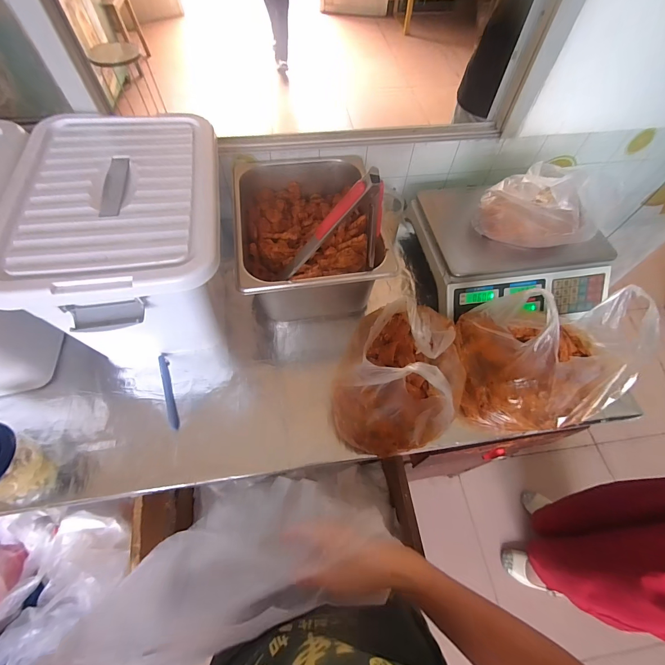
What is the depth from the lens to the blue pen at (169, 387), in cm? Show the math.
Opposite edges: (162, 353), (175, 430)
Actual span across the line of sight ~ 13.4 cm
Span in the image = sqrt((175 - 162)**2 + (430 - 353)**2) = 78 px
Focal length ~ 330 px
Depth = focal length * actual span / span in the image = 330 * 13.4 / 78 = 56.7 cm
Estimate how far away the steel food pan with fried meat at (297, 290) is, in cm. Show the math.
Opposite edges: (234, 215), (401, 215)
Actual span across the line of sight ~ 32.9 cm
Span in the image = 401 - 234 = 167 px
Depth = focal length * actual span / span in the image = 330 * 32.9 / 167 = 65.0 cm
